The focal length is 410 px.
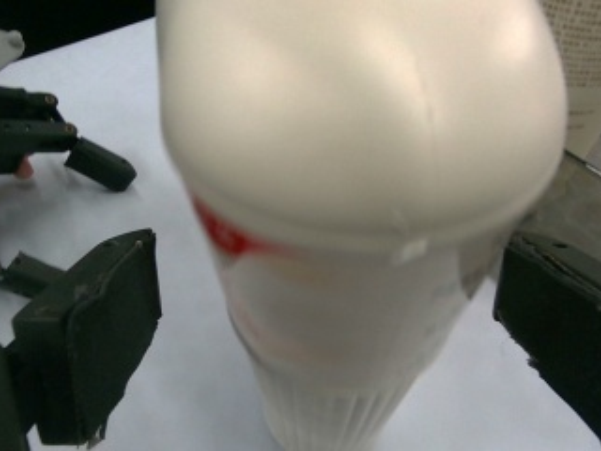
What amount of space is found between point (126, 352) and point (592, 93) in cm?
20.3

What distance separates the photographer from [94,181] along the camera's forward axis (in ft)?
0.923

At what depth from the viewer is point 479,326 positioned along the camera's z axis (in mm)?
210

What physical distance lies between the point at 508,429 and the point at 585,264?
139mm

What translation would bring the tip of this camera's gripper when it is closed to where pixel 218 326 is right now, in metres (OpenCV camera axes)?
(-0.049, 0.047, 0.102)

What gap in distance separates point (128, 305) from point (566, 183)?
186 millimetres

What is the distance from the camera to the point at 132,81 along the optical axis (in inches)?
13.95

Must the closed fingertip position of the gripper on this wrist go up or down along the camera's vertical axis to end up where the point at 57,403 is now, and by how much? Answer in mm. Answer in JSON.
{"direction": "down", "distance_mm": 21}

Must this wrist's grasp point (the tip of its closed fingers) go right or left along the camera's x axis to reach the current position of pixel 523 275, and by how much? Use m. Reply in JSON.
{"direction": "right", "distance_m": 0.039}

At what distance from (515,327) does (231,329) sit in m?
0.153

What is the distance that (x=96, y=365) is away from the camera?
0.222ft

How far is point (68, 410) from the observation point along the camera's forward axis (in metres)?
0.063

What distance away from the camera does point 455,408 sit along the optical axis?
0.187 m

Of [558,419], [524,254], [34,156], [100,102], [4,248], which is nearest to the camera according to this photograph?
[524,254]

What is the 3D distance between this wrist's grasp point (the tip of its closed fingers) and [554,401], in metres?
0.152

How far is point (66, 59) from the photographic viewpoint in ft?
1.246

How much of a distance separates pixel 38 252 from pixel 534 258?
26.5cm

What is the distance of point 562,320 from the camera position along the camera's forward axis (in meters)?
0.075

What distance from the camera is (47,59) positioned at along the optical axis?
1.249ft

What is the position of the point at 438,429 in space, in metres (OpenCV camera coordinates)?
(0.061, 0.091, 0.182)

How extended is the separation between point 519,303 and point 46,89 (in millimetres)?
402

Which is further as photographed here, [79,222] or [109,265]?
[79,222]

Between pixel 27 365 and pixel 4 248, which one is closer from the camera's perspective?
pixel 27 365

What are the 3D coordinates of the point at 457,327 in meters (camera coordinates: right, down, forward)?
(0.080, 0.052, 0.210)

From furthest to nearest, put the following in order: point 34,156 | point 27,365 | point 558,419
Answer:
point 34,156
point 558,419
point 27,365

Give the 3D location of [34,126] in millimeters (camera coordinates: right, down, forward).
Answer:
(-155, -57, 232)
